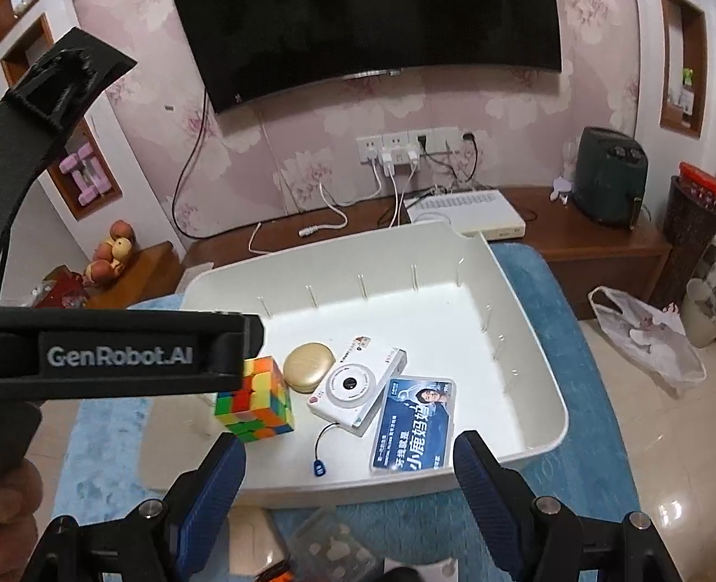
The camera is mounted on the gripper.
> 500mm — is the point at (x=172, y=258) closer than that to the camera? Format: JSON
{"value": false}
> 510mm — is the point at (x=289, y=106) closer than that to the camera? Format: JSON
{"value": false}
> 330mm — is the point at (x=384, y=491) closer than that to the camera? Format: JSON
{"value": true}
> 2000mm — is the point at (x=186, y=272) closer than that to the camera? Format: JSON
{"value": true}
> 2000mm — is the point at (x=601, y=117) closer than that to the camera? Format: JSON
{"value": true}
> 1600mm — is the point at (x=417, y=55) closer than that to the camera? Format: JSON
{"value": true}
